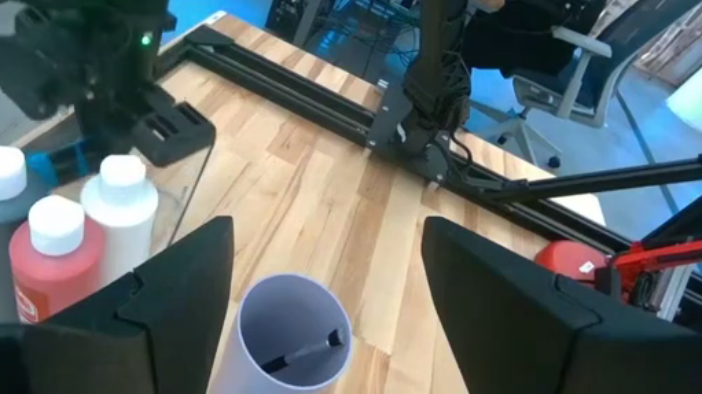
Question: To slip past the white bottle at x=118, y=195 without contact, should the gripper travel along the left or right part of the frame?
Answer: right

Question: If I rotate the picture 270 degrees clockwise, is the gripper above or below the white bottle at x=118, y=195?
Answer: above

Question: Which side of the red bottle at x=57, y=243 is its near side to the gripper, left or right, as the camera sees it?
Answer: right

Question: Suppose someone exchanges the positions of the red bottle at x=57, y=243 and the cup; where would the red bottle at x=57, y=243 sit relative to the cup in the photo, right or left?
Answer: right

